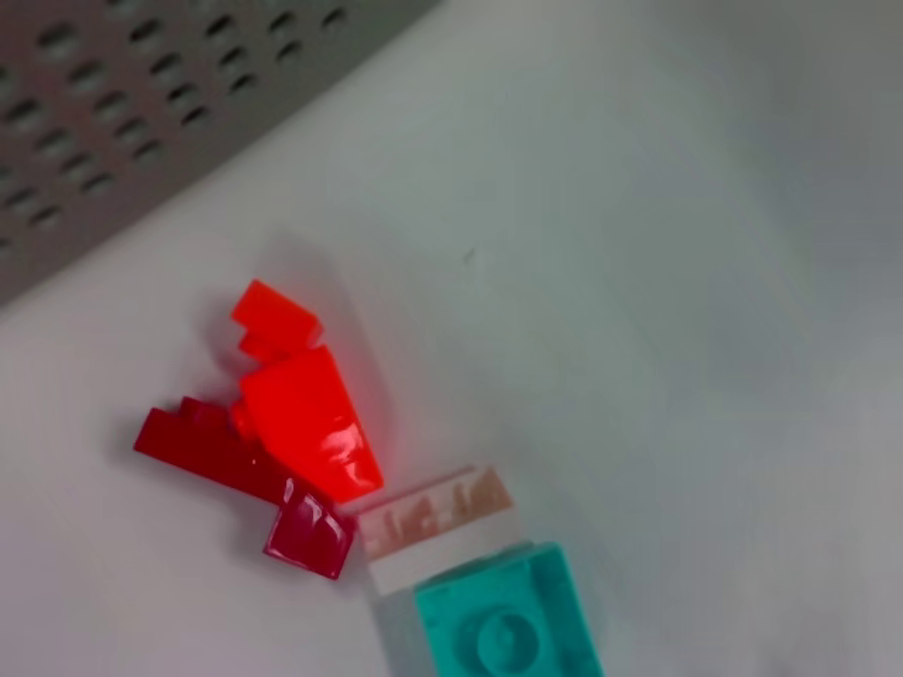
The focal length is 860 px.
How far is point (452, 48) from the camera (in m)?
0.20
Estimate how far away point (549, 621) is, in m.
0.18
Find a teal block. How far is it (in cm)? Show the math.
Position in the image: (510, 628)
Edge pixels: (431, 652), (580, 603)
Size in pixels = √((580 - 431)² + (652 - 603)²) = 157 px
Actual size ≈ 3.2 cm
Depth = focal length × actual size / size in pixels = 860 × 3.2 / 157 = 17.5 cm
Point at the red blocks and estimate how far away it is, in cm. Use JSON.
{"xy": [291, 425], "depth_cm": 17.2}
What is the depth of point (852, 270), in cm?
19.8
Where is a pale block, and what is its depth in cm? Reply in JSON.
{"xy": [431, 515], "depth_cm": 18.0}
